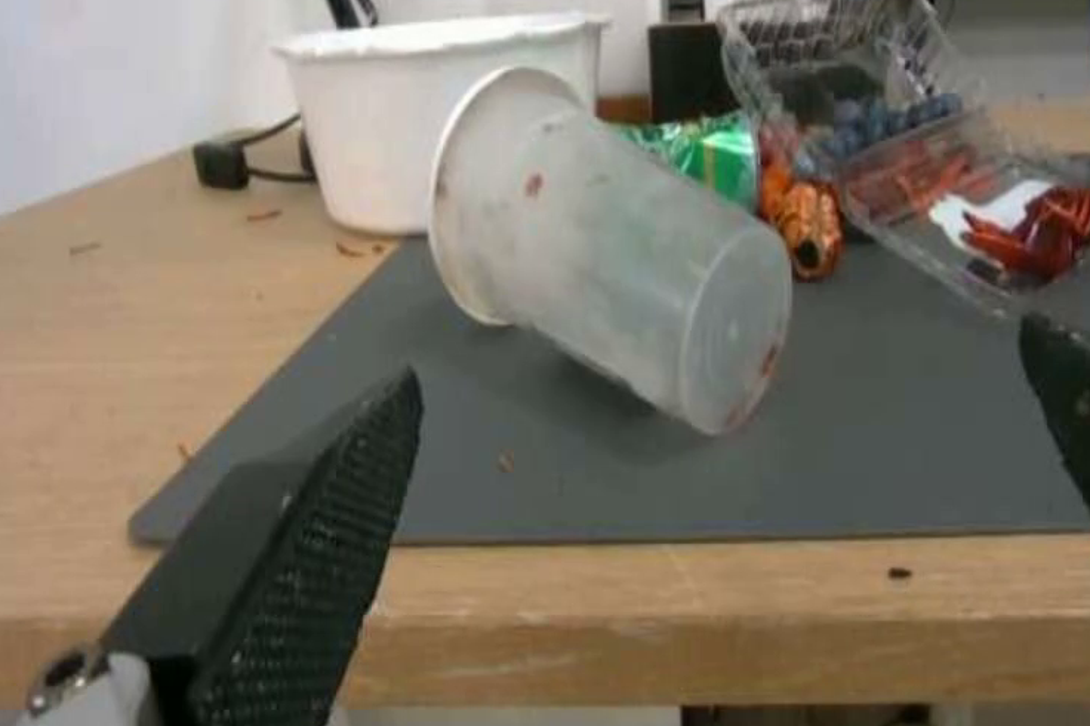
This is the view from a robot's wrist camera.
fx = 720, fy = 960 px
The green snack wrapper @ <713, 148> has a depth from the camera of 40 centimetres.
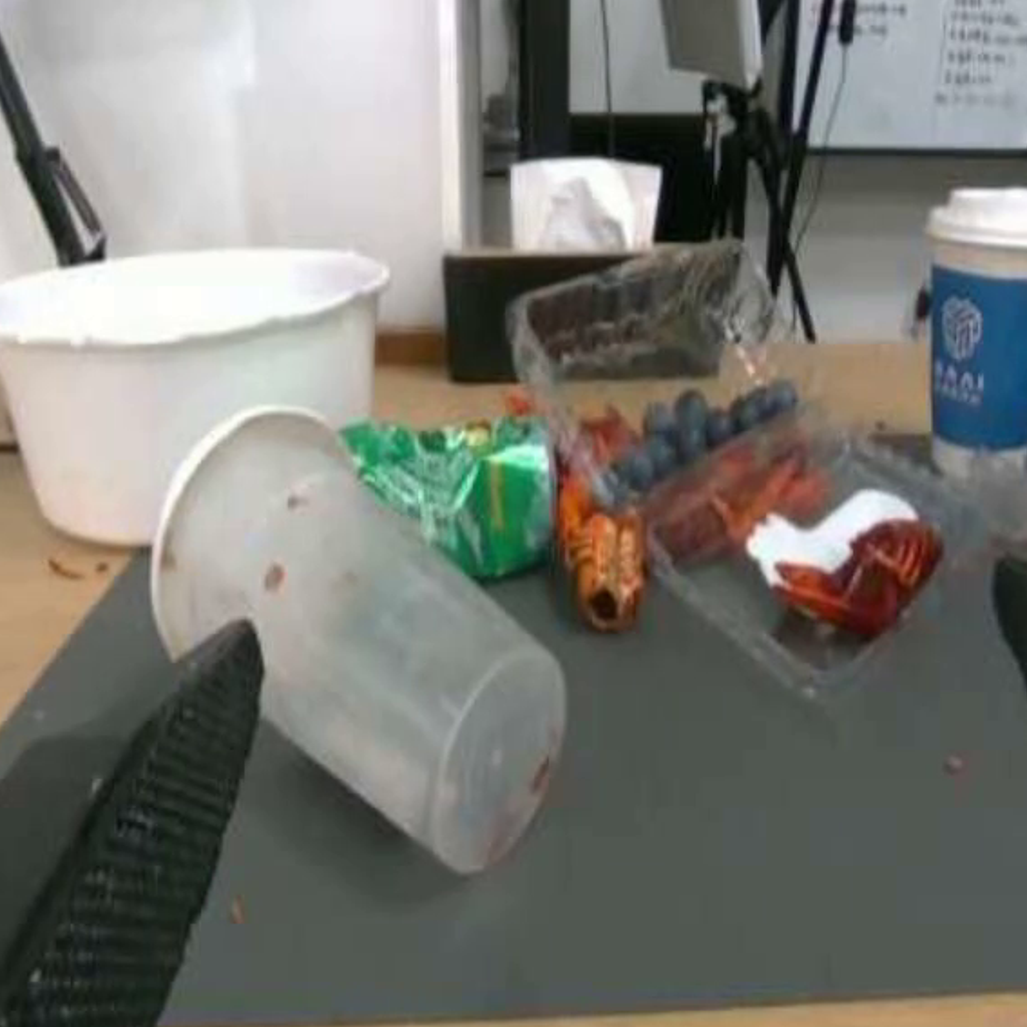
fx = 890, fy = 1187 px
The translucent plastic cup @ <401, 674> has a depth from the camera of 26 centimetres.
